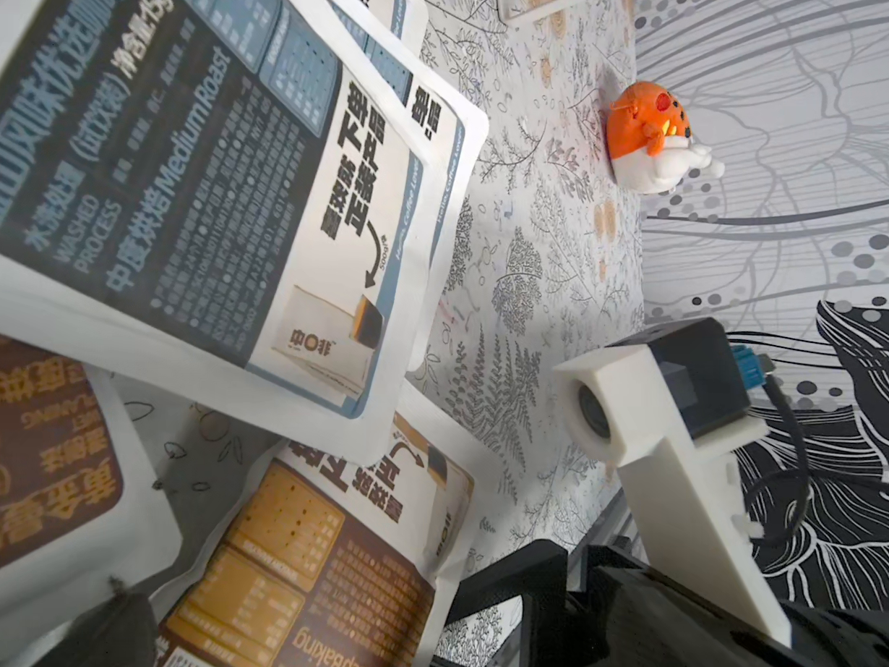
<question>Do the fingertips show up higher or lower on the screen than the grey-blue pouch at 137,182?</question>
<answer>lower</answer>
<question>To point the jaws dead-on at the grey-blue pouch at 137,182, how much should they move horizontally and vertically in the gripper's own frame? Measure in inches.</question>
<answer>left: 2 inches, up: 3 inches</answer>
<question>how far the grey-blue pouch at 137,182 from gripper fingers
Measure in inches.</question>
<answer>3 inches</answer>
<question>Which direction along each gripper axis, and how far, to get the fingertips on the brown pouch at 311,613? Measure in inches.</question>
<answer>left: 1 inch, down: 1 inch, forward: 1 inch</answer>
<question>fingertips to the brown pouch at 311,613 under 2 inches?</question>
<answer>yep</answer>
